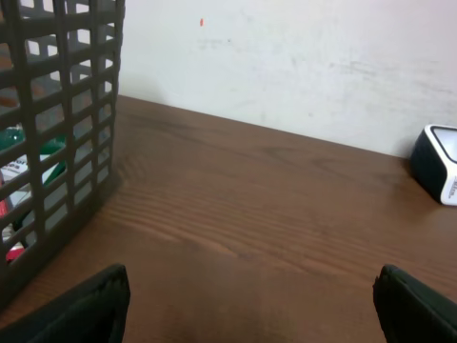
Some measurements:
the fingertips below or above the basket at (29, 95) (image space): below
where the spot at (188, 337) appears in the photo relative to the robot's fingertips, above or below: below
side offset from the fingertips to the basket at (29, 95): left 13.5 cm
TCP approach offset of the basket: 11.8 cm
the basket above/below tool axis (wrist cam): up 3.1 cm
